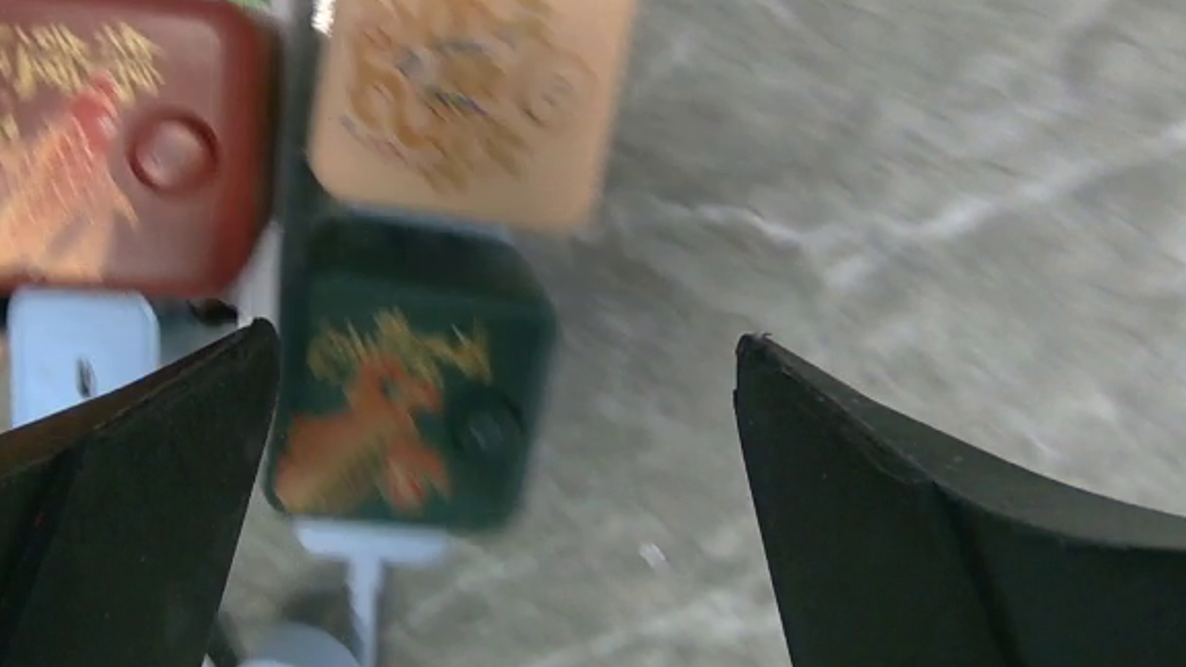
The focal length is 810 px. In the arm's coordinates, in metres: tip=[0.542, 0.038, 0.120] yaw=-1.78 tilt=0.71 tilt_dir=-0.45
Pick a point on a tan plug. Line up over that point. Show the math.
Tan plug: pixel (468, 64)
Spot straight below the gripper: (493, 327)
Offset right in the picture ≈ -0.005 m
Offset up in the picture ≈ 0.052 m
Picture right, in the arm's axes = (cos(yaw), sin(yaw)) = (cos(-1.78), sin(-1.78)) = (-0.208, -0.978)
Picture up, in the arm's axes = (-sin(yaw), cos(yaw)) = (0.978, -0.208)
Move = offset right · picture right + offset up · picture up = -0.005 · (-0.208, -0.978) + 0.052 · (0.978, -0.208) = (0.052, -0.006) m
New position = tip + move = (0.542, 0.038) + (0.052, -0.006) = (0.594, 0.032) m
Length of the move = √(0.052² + (-0.006)²) = 0.052 m
Lined up before moving (within 0.02 m)? 0.052 ≥ 0.02, so no
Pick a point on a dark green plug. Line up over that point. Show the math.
Dark green plug: pixel (416, 394)
Spot straight below the gripper: (493, 327)
Offset right in the picture ≈ -0.016 m
Offset up in the picture ≈ -0.014 m
Picture right, in the arm's axes = (cos(yaw), sin(yaw)) = (cos(-1.78), sin(-1.78)) = (-0.208, -0.978)
Picture up, in the arm's axes = (-sin(yaw), cos(yaw)) = (0.978, -0.208)
Move = offset right · picture right + offset up · picture up = -0.016 · (-0.208, -0.978) + (-0.014) · (0.978, -0.208) = (-0.010, 0.019) m
New position = tip + move = (0.542, 0.038) + (-0.010, 0.019) = (0.532, 0.057) m
Length of the move = √((-0.010)² + 0.019²) = 0.021 m
Lined up before moving (within 0.02 m)? 0.021 ≥ 0.02, so no
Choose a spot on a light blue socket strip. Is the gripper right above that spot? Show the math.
Light blue socket strip: pixel (77, 353)
Spot straight below the gripper: (493, 327)
Offset right in the picture ≈ -0.083 m
Offset up in the picture ≈ -0.006 m
Picture right, in the arm's axes = (cos(yaw), sin(yaw)) = (cos(-1.78), sin(-1.78)) = (-0.208, -0.978)
Picture up, in the arm's axes = (-sin(yaw), cos(yaw)) = (0.978, -0.208)
Move = offset right · picture right + offset up · picture up = -0.083 · (-0.208, -0.978) + (-0.006) · (0.978, -0.208) = (0.011, 0.082) m
New position = tip + move = (0.542, 0.038) + (0.011, 0.082) = (0.553, 0.120) m
Length of the move = √(0.011² + 0.082²) = 0.083 m
Lined up (within 0.02 m)? 0.083 ≥ 0.02, so no
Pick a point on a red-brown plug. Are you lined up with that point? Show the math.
Red-brown plug: pixel (77, 136)
Spot straight below the gripper: (493, 327)
Offset right in the picture ≈ -0.074 m
Offset up in the picture ≈ 0.039 m
Picture right, in the arm's axes = (cos(yaw), sin(yaw)) = (cos(-1.78), sin(-1.78)) = (-0.208, -0.978)
Picture up, in the arm's axes = (-sin(yaw), cos(yaw)) = (0.978, -0.208)
Move = offset right · picture right + offset up · picture up = -0.074 · (-0.208, -0.978) + 0.039 · (0.978, -0.208) = (0.054, 0.064) m
New position = tip + move = (0.542, 0.038) + (0.054, 0.064) = (0.596, 0.102) m
Length of the move = √(0.054² + 0.064²) = 0.084 m
Lined up (within 0.02 m)? 0.084 ≥ 0.02, so no
